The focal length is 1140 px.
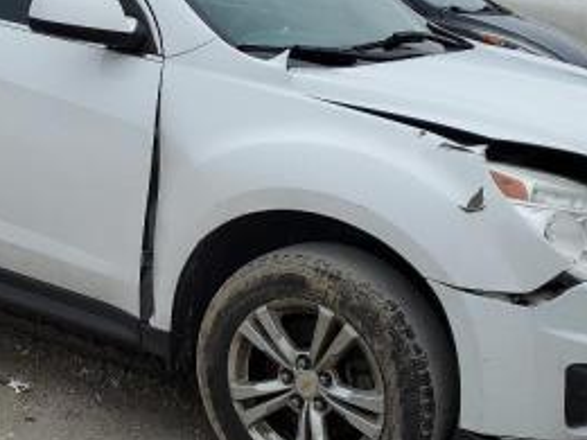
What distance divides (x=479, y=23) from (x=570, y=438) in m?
6.35

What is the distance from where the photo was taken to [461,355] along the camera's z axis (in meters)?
3.14

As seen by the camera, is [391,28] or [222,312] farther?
[391,28]

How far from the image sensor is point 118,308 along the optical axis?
12.1 ft

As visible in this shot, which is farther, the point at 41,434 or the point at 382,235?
the point at 41,434

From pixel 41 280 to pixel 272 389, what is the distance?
92 centimetres

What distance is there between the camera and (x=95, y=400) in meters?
4.13

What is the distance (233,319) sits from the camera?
3446 mm

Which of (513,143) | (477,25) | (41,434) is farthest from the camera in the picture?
(477,25)

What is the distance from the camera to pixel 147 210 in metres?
3.54

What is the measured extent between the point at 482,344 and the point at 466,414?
22 cm

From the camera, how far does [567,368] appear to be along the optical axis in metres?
3.07

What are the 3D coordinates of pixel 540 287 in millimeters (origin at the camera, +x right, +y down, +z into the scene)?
(644, 177, 3023)

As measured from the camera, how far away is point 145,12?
11.8 feet

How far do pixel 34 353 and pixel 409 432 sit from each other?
1842mm

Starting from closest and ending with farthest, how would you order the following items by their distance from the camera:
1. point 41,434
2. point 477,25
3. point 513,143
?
point 513,143 < point 41,434 < point 477,25

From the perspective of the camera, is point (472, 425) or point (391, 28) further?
point (391, 28)

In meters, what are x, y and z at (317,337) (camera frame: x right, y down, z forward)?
(0.07, 0.34, 3.34)

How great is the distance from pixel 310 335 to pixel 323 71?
0.81m

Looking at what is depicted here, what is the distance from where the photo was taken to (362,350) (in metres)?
3.31

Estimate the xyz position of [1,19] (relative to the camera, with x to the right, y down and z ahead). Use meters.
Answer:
(-1.00, -0.69, 3.86)

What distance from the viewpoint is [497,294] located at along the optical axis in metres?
3.04

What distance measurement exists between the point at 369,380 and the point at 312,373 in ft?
0.55
